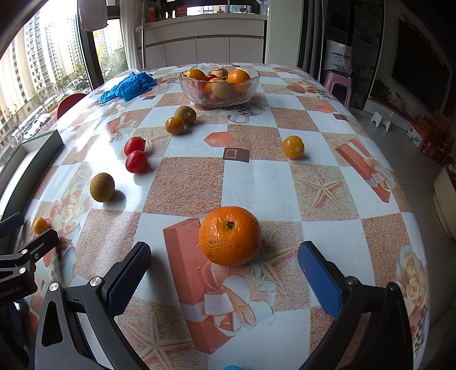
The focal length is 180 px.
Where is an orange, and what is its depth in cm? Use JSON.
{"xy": [230, 231], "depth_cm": 9.1}
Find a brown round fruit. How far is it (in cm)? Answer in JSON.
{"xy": [174, 125], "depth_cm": 18.4}
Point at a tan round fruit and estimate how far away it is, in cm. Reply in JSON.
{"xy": [102, 185], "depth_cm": 12.4}
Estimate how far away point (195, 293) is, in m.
0.10
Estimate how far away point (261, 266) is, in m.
0.11
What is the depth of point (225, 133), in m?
0.20
